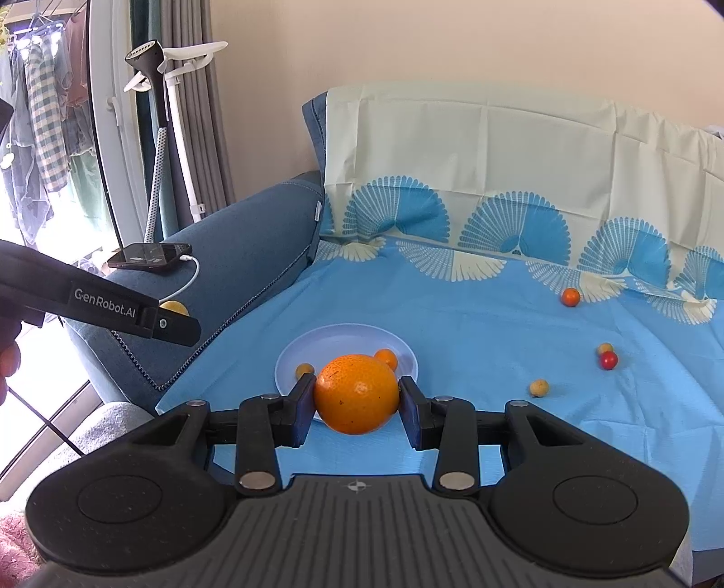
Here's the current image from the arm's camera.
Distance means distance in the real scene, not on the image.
Between the point at (616, 254) and the point at (597, 239), the distance is 6 centimetres.
In camera coordinates, the point at (597, 239) has a depth of 63 centimetres.
The range from the camera to the point at (382, 194) is 76 centimetres.
Between the point at (554, 124) and the point at (331, 109), the one that lies farther from the camera is the point at (331, 109).
Depth-wise, of the point at (616, 254) and the point at (202, 434), the nearer is the point at (202, 434).
The distance from the point at (331, 109) to the point at (382, 194) is 26 centimetres.
